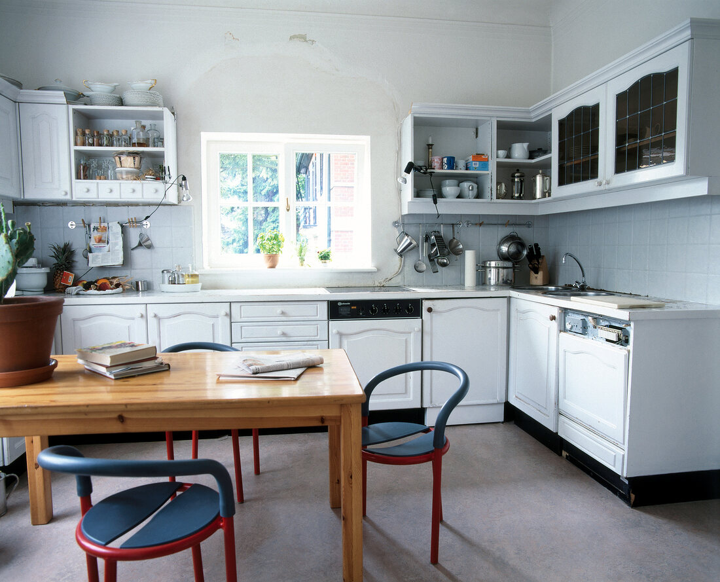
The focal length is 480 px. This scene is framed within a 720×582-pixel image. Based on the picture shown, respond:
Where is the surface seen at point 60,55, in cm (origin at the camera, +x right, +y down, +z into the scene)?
(-206, -162, 332)

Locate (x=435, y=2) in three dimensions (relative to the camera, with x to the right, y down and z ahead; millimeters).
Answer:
(543, -2068, 3465)

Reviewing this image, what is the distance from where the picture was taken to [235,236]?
12.2ft

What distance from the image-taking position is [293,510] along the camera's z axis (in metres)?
2.19

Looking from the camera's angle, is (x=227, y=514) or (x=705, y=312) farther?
(x=705, y=312)

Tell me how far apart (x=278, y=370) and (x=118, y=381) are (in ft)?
1.64

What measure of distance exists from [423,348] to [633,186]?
4.97 feet

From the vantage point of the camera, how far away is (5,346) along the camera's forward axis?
57.1 inches

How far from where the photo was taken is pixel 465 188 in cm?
350

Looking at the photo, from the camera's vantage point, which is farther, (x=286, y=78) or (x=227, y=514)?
(x=286, y=78)

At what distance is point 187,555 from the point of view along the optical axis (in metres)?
1.89

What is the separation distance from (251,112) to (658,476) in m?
3.30

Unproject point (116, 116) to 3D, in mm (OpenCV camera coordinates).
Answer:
(-1671, -1201, 3314)

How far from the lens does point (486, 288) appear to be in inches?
136

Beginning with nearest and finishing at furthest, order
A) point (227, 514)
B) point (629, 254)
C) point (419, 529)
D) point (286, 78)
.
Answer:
1. point (227, 514)
2. point (419, 529)
3. point (629, 254)
4. point (286, 78)

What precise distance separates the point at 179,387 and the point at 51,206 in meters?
2.64

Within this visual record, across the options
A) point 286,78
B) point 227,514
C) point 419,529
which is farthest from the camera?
point 286,78

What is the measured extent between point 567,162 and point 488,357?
134cm

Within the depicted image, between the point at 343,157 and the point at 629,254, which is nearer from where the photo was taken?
the point at 629,254

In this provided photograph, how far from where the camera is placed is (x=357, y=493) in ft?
4.81

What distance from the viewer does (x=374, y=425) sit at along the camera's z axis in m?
2.03

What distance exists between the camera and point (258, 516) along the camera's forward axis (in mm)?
2148

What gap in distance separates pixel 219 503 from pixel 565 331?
6.80 ft
